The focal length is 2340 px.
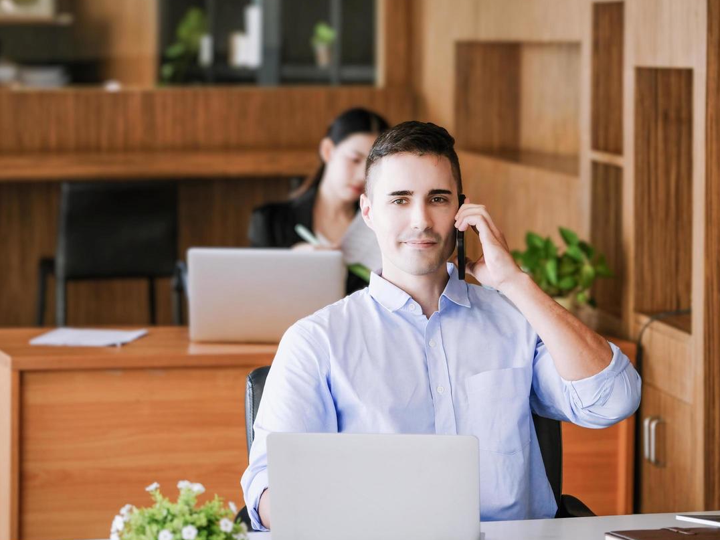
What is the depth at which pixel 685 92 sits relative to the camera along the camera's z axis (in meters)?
6.23

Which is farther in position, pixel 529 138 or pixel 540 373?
pixel 529 138

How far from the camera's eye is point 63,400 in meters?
5.79

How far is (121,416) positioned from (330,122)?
367cm

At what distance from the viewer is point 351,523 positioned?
10.1ft

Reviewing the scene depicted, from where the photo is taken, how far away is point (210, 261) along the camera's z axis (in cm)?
586

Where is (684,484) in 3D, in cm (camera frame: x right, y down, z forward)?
(81, 53, 581)

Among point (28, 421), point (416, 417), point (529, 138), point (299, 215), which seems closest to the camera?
point (416, 417)

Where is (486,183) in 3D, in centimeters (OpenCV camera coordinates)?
(46, -31, 841)

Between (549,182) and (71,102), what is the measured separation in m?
2.25

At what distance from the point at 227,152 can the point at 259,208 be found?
1.78 metres

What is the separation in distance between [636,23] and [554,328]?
103 inches

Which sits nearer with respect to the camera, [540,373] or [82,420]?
[540,373]

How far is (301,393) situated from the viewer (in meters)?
3.69

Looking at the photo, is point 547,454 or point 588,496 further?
point 588,496

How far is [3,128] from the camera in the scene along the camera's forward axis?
343 inches

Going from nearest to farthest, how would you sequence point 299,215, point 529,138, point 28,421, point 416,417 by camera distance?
point 416,417 < point 28,421 < point 299,215 < point 529,138

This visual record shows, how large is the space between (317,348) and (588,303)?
283cm

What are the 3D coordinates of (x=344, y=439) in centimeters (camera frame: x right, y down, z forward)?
(-2, 22, 302)

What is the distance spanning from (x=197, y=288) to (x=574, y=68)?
253cm

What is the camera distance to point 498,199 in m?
8.22

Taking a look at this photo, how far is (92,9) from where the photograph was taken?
9.17 m

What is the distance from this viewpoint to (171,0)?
9.42 metres
